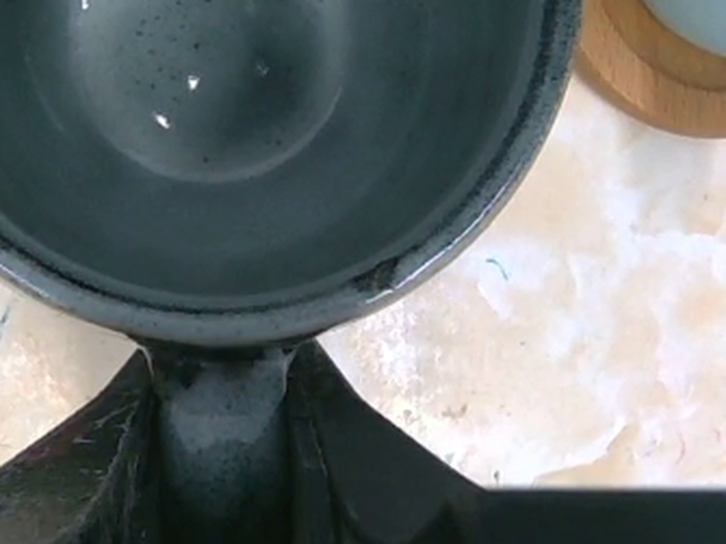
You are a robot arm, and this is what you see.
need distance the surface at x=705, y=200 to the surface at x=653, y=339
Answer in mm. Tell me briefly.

Somewhere around 35 mm.

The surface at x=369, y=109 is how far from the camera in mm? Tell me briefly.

127 mm from the camera.

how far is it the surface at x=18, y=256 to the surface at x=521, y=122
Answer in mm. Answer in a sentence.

I get 61 mm.

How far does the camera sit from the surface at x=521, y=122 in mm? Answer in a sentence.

That's 103 mm.

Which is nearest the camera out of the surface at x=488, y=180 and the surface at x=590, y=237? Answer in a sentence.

The surface at x=488, y=180 is closer.

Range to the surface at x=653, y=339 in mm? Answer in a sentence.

The depth is 212 mm.

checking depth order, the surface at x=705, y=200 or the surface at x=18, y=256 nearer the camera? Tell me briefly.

Going with the surface at x=18, y=256.

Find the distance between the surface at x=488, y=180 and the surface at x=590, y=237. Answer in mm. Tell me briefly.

Just about 108 mm.

